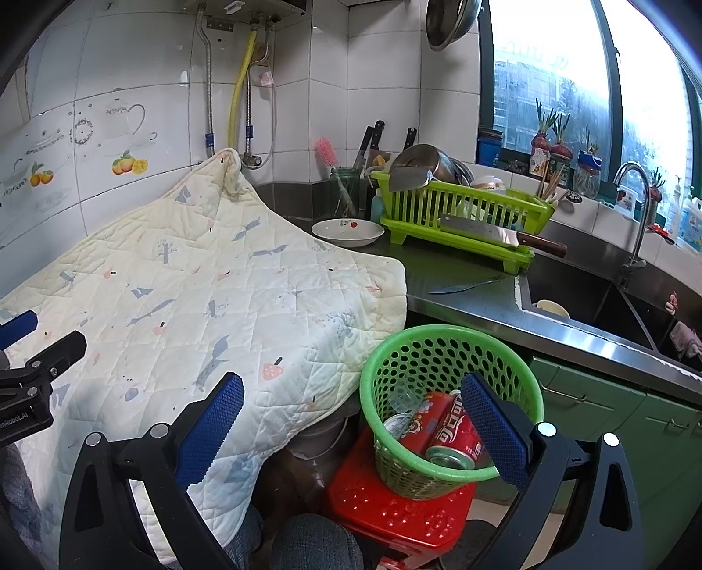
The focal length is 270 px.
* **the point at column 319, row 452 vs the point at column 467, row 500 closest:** The point at column 467, row 500.
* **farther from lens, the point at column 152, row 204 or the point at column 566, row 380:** The point at column 152, row 204.
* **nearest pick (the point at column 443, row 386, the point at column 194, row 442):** The point at column 194, row 442.
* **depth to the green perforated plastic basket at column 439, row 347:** 449 millimeters.
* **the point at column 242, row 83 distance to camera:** 517 millimeters.
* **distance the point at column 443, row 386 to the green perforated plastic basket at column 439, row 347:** 95 millimeters.
